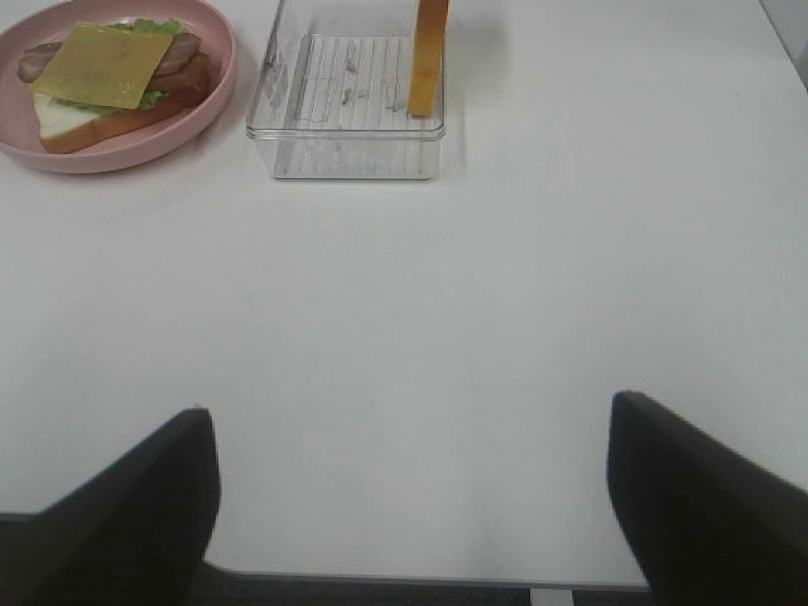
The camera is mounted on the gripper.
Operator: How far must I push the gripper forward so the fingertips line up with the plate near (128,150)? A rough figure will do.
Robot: About 34 cm
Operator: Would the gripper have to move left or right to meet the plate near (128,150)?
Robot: Left
